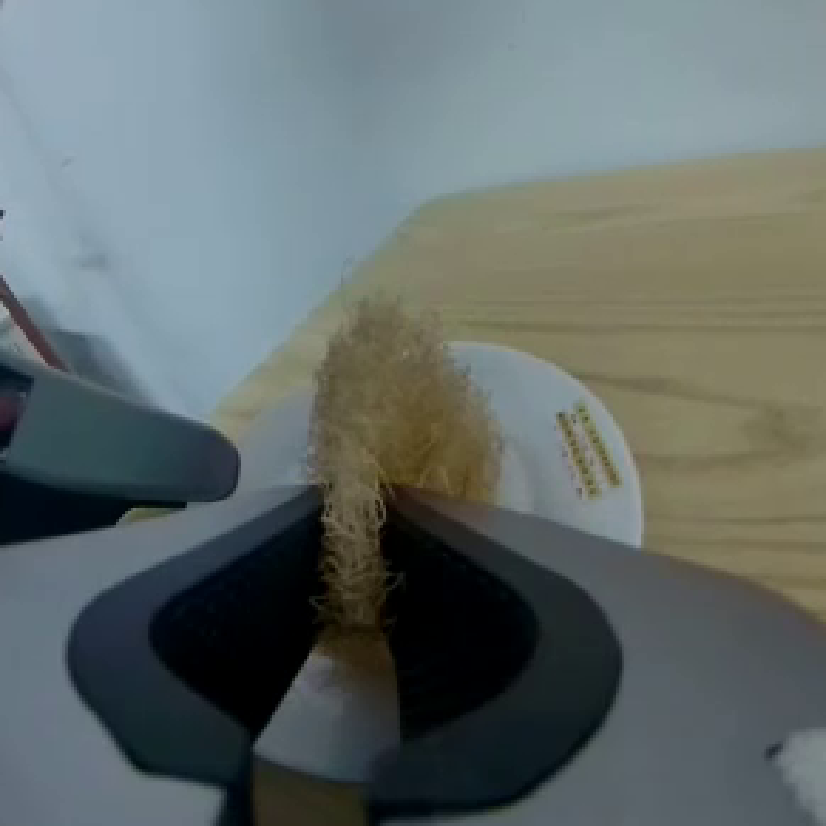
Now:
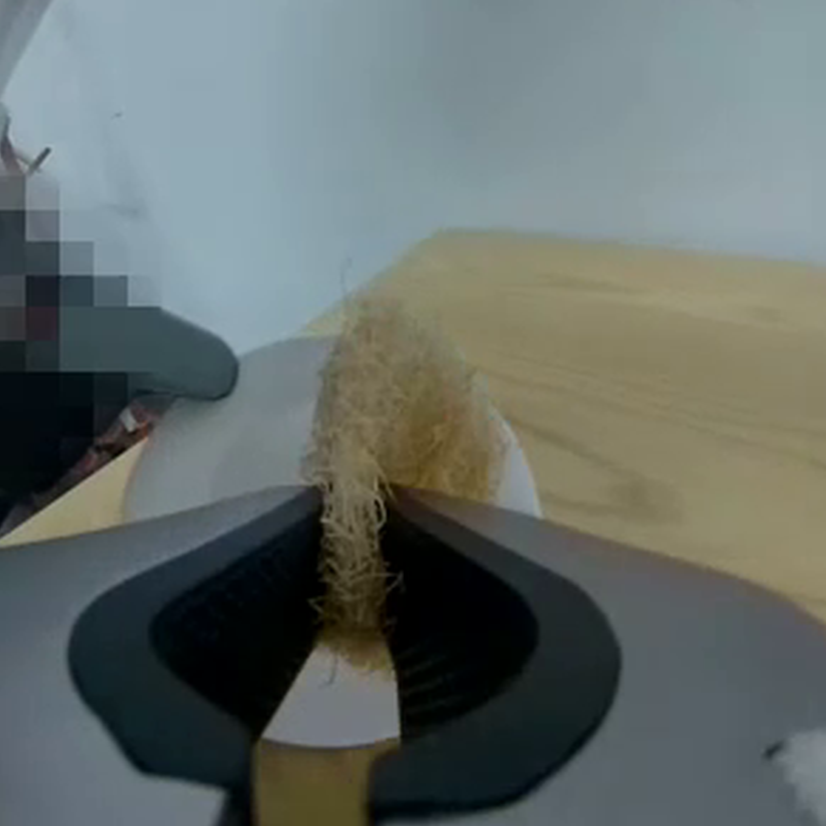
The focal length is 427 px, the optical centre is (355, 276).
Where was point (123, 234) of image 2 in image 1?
[88, 288]
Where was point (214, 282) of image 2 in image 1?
[193, 316]
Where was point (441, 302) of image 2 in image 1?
[434, 272]
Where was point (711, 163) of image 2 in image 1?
[697, 59]
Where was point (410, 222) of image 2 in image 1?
[383, 202]
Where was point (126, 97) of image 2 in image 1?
[69, 141]
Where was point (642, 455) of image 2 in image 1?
[730, 387]
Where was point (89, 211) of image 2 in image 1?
[51, 270]
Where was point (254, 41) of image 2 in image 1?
[183, 46]
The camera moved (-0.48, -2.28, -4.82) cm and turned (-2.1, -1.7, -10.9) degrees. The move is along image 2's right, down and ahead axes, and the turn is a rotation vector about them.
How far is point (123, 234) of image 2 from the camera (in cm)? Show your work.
In image 1: (88, 288)
Lens distortion: too large to triangulate
Depth ≈ 108.8 cm
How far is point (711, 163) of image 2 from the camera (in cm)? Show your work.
In image 1: (697, 59)
Lens distortion: too large to triangulate
Depth ≈ 26.3 cm
